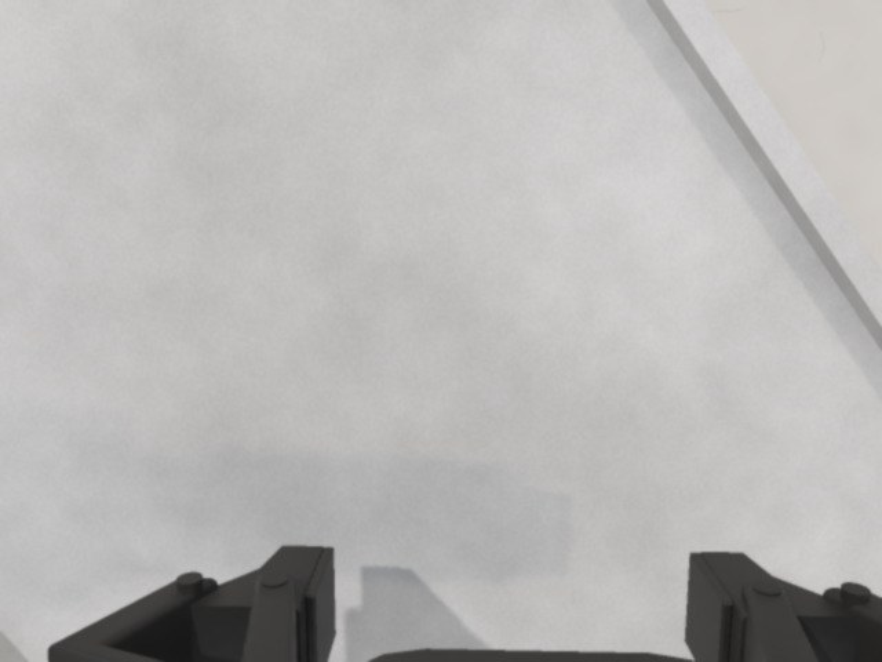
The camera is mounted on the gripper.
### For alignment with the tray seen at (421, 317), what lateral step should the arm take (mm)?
left by 19 mm

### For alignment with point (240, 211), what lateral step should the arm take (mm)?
left by 58 mm

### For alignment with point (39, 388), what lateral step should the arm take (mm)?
left by 105 mm

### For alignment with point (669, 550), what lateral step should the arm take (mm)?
right by 39 mm

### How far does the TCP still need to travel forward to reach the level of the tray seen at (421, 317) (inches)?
0.9 in

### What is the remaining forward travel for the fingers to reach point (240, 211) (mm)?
21 mm

